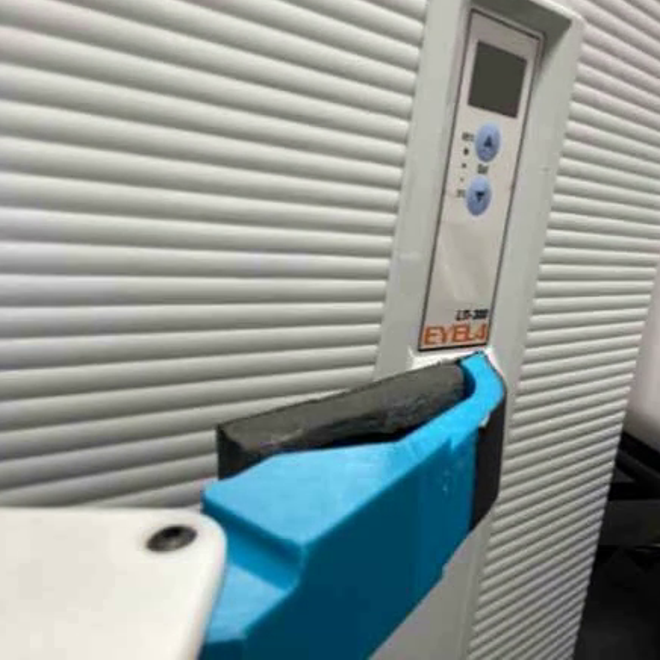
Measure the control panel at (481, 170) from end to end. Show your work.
Actual span ≈ 11.5 cm
Opposite edges: (450, 348), (507, 24)
Apparent span = √((507 − 450)² + (348 − 24)²) = 329 px
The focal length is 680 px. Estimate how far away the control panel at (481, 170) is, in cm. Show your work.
Distance from the camera = focal length × actual span ÷ apparent span = 680 × 11.5 ÷ 329 = 23.8 cm
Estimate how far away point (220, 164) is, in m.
0.177
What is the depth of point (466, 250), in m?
0.246
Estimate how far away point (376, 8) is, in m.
0.196
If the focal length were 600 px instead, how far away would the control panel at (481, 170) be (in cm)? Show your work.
Distance from the camera = focal length × actual span ÷ apparent span = 600 × 11.5 ÷ 329 = 21.0 cm
